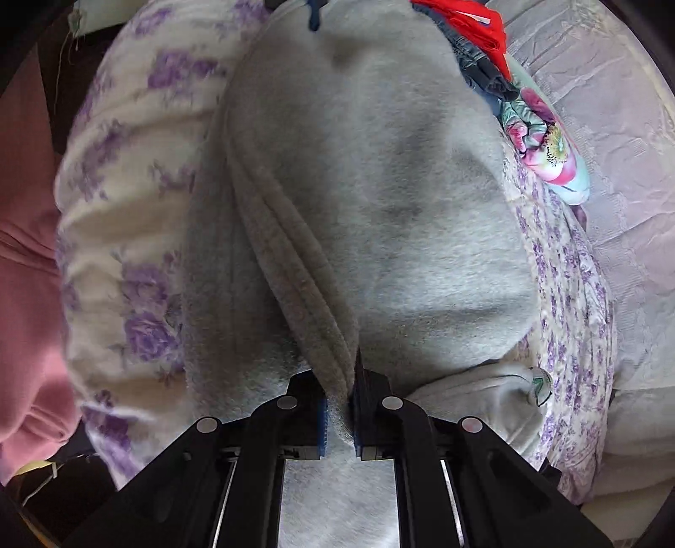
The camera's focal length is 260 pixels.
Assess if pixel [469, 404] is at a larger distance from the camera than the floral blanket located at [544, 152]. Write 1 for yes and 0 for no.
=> 0
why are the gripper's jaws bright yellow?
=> they aren't yellow, the gripper's jaws are black.
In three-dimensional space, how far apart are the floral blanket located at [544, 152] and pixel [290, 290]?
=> 51.8 cm.
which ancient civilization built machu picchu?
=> the inca
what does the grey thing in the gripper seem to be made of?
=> it looks like a soft, fleecy sweatshirt-type fabric.
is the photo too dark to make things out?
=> no, it's lit well enough to see the fabrics and the gripper clearly.
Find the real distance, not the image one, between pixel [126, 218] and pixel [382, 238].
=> 14.1 cm.
